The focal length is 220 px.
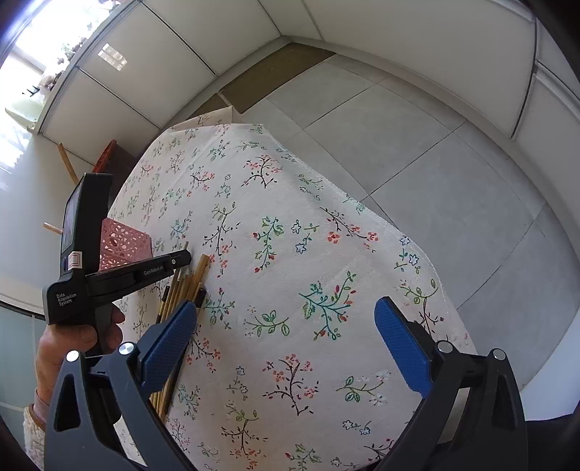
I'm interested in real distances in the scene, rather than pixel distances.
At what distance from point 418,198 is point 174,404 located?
1.798 ft

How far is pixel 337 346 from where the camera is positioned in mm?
150

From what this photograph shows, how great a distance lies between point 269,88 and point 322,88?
9.91 inches

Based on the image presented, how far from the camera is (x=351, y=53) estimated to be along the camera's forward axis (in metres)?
0.582

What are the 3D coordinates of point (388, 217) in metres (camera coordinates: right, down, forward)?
(0.208, -0.044, 0.421)

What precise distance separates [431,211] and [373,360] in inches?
14.44

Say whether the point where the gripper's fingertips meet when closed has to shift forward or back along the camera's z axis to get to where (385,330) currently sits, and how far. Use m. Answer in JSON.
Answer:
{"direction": "back", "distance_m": 0.032}

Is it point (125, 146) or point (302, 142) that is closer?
point (302, 142)

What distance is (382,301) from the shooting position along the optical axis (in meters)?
0.103

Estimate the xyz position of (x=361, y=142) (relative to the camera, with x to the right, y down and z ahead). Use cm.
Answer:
(18.7, -24.0, 49.8)

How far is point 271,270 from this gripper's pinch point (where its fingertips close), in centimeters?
6.9

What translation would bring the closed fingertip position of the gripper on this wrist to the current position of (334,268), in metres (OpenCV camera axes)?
(0.036, -0.014, 0.042)

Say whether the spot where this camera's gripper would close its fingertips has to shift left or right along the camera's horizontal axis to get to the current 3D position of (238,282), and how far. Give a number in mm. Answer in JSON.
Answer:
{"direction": "left", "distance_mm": 47}

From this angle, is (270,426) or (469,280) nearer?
(270,426)

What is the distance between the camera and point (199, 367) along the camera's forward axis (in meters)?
0.199

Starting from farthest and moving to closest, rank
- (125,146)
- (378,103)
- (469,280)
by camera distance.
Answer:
(125,146), (378,103), (469,280)

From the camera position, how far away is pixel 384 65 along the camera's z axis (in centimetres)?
49.8

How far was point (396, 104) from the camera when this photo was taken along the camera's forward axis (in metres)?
0.483

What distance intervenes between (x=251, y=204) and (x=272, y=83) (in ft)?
2.645

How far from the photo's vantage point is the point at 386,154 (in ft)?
1.506

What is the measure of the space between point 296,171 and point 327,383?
8.59 inches

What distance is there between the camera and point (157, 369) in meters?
0.065

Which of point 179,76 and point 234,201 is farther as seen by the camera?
point 179,76

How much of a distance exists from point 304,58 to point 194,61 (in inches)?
20.39

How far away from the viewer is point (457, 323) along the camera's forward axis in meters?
0.117

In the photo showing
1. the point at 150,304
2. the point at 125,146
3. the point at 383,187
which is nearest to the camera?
the point at 150,304

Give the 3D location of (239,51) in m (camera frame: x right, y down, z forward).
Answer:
(-0.229, -0.929, 0.799)
